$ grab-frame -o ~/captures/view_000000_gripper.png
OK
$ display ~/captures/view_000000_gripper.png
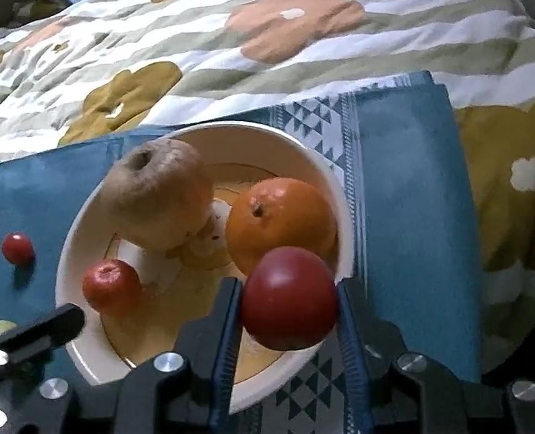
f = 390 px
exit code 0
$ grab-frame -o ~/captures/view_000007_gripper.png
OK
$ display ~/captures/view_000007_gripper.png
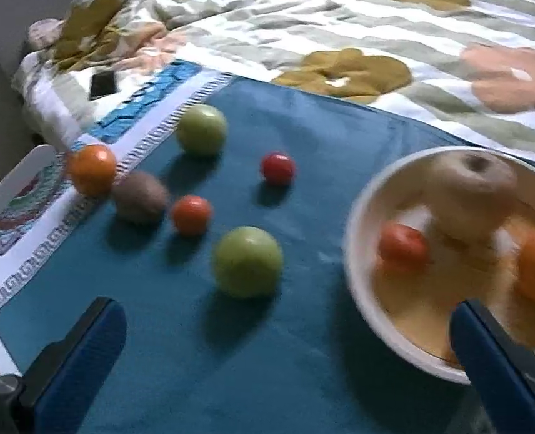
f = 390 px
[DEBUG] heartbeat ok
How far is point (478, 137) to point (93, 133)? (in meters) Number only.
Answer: 0.624
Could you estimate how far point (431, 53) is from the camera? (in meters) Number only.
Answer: 0.735
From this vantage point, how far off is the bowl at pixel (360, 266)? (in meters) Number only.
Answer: 0.263
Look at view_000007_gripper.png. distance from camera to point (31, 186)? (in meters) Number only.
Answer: 0.430
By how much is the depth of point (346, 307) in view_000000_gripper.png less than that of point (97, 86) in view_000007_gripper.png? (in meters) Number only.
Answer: 0.844
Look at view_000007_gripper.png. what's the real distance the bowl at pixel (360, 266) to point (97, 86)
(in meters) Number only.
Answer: 0.955
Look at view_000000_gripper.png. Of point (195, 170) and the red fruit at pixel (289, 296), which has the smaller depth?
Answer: red fruit at pixel (289, 296)
